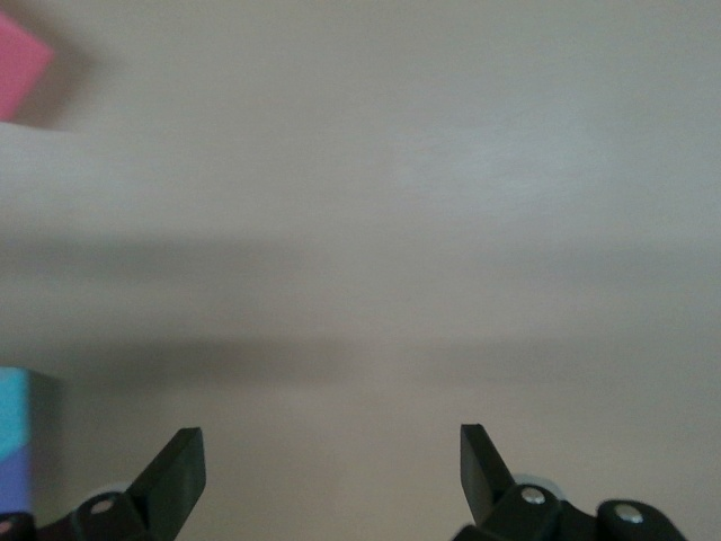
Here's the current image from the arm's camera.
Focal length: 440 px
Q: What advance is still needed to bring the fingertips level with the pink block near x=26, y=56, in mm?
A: Projected onto the approach axis, the distance from the fingertips to the pink block near x=26, y=56 comes to 127 millimeters.
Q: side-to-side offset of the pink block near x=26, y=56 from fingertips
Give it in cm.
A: Laterally, the pink block near x=26, y=56 lies away from the gripper tips by 19.6 centimeters left.
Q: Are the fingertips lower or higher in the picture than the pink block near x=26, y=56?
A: The fingertips are lower in the picture.
